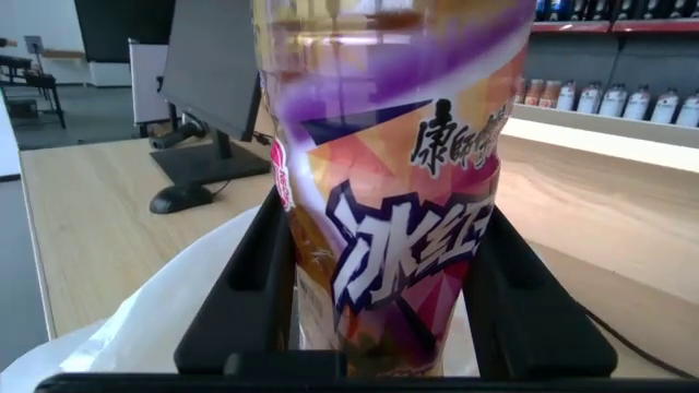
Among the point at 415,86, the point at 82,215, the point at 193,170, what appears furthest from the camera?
the point at 193,170

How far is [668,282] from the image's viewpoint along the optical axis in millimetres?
377

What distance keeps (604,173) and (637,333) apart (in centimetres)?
16.6

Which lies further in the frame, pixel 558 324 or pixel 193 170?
pixel 193 170

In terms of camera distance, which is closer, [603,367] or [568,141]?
[603,367]

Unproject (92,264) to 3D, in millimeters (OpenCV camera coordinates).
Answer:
(-314, 83, 429)

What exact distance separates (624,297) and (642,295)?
2.3cm

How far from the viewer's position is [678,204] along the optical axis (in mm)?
351

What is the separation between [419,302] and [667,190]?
1.333ft

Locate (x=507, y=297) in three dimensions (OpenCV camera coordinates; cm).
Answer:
(3.5, 2.2, 7.6)

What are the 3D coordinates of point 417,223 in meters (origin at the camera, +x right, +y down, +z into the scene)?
(0.015, 0.006, 0.075)

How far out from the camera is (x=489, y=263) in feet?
0.279

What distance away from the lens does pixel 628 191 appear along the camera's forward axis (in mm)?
377

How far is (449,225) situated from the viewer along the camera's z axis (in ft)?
0.258

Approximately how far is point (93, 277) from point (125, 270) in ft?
0.105

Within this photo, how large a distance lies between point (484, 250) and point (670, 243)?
411 mm

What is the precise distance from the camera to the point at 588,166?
1.301ft

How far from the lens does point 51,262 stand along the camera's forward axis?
0.431 meters

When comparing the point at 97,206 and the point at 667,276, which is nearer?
the point at 667,276

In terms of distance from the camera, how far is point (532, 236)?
465 millimetres

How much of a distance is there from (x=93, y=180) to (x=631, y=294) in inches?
33.72

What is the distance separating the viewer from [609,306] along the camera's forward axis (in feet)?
1.195

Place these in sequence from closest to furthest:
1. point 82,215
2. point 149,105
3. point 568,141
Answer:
point 568,141 < point 82,215 < point 149,105
